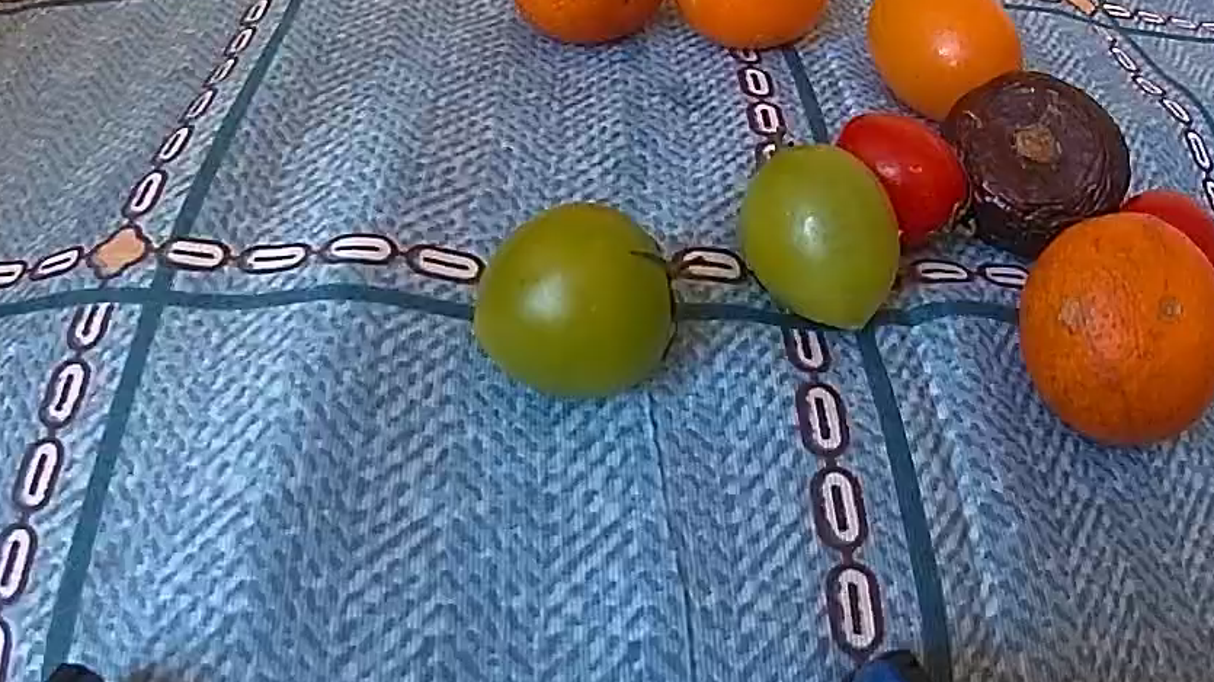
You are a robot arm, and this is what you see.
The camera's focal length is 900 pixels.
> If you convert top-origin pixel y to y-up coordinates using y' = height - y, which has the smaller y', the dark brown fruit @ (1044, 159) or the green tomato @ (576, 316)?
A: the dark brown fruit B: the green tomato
B
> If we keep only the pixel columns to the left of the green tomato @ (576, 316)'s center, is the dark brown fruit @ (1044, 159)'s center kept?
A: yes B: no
B
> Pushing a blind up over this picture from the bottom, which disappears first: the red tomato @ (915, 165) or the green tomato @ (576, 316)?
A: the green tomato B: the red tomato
A
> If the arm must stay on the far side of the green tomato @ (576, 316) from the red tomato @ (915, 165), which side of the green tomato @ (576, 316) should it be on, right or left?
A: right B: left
B
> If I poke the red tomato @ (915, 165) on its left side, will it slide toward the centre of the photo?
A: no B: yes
A
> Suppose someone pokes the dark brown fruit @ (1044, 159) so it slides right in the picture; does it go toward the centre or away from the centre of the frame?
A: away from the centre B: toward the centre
A
